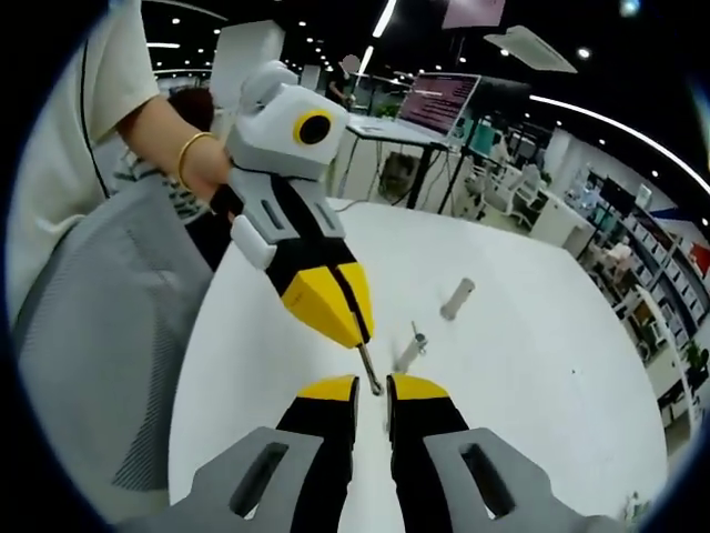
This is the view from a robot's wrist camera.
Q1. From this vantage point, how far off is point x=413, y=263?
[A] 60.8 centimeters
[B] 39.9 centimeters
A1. [B] 39.9 centimeters

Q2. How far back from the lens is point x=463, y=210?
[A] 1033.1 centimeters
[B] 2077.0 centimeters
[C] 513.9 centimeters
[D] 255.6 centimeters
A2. [D] 255.6 centimeters

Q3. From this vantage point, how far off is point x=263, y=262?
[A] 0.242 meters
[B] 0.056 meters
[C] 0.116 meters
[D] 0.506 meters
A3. [C] 0.116 meters

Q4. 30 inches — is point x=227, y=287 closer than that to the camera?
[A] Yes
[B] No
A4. [A] Yes

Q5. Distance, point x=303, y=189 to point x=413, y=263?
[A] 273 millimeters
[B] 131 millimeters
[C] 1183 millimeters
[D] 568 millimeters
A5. [A] 273 millimeters

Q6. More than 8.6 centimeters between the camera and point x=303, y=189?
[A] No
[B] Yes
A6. [B] Yes

